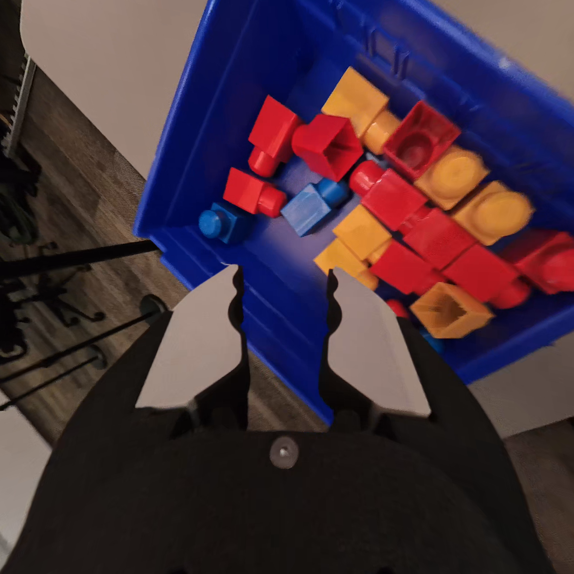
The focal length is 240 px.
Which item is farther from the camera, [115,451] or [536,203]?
[536,203]

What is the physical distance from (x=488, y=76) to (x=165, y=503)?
18.3 centimetres

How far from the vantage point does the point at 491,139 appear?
0.453 feet

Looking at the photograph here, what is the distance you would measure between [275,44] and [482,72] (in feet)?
0.465

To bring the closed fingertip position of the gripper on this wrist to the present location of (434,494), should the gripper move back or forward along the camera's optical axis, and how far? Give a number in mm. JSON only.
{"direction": "back", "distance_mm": 99}

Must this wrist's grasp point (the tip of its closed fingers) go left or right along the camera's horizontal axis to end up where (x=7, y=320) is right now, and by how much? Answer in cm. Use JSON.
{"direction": "left", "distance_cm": 162.1}

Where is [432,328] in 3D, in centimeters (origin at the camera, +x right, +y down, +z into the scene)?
(11.4, 3.2, 18.8)

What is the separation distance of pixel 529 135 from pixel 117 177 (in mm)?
1708

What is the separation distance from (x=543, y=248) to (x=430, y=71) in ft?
0.430

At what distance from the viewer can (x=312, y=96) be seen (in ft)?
0.708

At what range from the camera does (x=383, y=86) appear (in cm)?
17.2

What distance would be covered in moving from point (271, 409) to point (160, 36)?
61.74 inches

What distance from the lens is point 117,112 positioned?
302 millimetres

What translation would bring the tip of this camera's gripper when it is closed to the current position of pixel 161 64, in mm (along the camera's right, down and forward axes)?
(-136, -233, 119)

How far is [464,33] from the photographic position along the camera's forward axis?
3.98 inches

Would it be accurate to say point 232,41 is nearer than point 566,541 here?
Yes

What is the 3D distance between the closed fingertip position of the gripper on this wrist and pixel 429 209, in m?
0.130

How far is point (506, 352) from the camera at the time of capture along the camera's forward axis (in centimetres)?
17.6

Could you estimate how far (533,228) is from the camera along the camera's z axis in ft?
0.590

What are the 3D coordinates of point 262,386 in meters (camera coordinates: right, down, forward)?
(-0.144, 0.590, 1.425)

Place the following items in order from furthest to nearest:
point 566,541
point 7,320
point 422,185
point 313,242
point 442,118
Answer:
1. point 7,320
2. point 566,541
3. point 313,242
4. point 422,185
5. point 442,118

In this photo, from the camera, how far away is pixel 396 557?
1.48 inches

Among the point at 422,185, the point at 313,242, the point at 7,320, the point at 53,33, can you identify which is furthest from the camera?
the point at 7,320

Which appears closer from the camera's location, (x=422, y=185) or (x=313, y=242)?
(x=422, y=185)

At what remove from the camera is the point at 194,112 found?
17.0 centimetres

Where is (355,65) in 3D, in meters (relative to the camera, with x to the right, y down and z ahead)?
(0.050, -0.163, 0.178)

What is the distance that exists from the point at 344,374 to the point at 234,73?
20.9 cm
